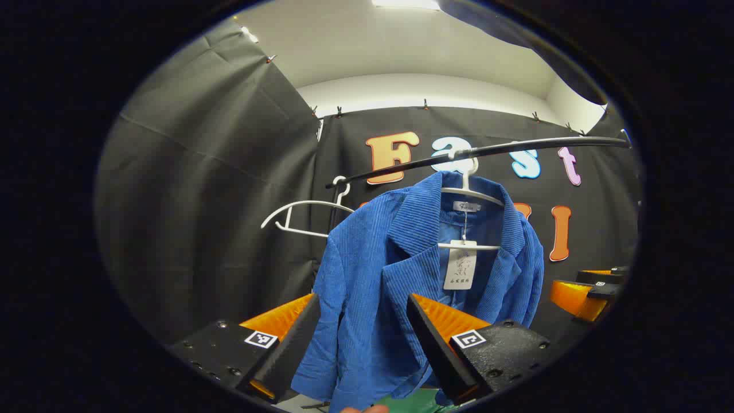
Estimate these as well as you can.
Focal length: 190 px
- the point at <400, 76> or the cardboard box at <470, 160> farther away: Not in the image
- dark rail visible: True
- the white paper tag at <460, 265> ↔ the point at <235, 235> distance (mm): 639
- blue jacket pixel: <390, 287>
